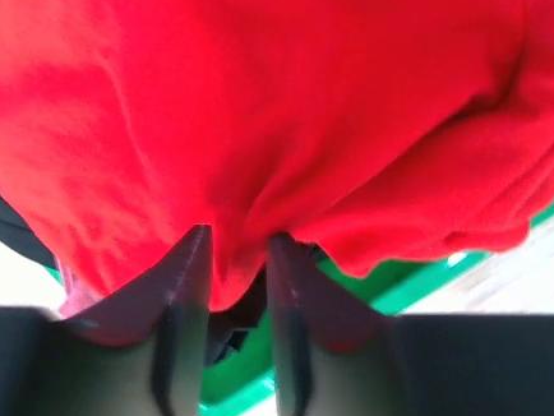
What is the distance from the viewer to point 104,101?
6.09 inches

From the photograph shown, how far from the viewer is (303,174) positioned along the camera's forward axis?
142 mm

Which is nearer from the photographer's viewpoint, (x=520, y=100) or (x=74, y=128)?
(x=520, y=100)

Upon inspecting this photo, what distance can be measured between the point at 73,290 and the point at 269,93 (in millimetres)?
136

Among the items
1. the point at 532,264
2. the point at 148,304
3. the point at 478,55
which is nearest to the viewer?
the point at 148,304

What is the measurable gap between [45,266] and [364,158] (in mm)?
160

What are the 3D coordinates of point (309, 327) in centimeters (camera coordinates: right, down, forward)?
(0.5, 1.8, 7.6)

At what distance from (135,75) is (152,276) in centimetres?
6.9

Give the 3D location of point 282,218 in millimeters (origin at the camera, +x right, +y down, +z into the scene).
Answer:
(1, 3, 147)

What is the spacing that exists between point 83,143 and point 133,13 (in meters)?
0.051

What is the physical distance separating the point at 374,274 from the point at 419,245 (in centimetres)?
5.5

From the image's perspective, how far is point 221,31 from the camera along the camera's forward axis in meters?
0.131

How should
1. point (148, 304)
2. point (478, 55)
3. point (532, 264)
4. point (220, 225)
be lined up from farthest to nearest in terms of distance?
point (532, 264)
point (220, 225)
point (478, 55)
point (148, 304)

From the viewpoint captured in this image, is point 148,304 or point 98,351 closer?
point 98,351

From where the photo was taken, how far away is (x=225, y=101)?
139 millimetres

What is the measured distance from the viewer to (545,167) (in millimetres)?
133

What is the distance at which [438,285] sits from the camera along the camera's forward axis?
196 mm

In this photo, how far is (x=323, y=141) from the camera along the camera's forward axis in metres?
0.139

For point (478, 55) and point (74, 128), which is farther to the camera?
point (74, 128)

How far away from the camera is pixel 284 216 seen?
0.480ft

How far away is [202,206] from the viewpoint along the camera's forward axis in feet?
0.511

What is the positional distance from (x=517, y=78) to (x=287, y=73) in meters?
0.058

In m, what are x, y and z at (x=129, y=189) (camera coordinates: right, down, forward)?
(-0.051, -0.006, 0.171)
